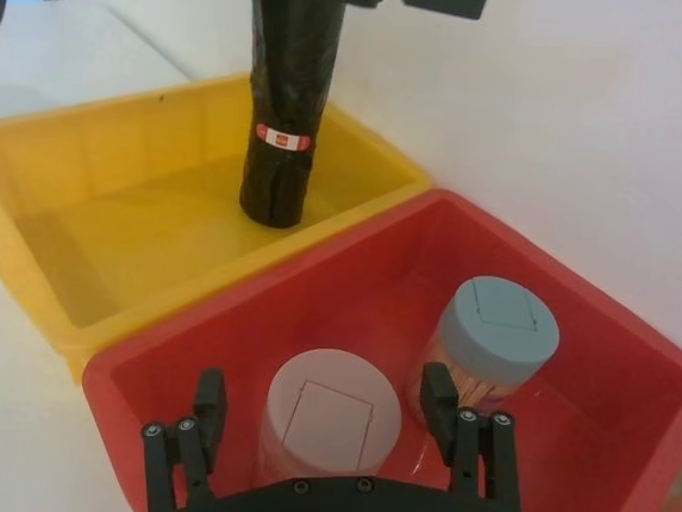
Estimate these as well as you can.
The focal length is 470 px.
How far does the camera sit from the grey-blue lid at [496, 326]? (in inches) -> It's 7.7 inches away.
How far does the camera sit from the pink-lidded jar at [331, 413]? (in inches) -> It's 6.3 inches away.
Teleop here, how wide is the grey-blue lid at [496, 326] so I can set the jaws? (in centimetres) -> Approximately 4.5 centimetres.
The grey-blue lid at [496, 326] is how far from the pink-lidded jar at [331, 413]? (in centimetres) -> roughly 8.5 centimetres
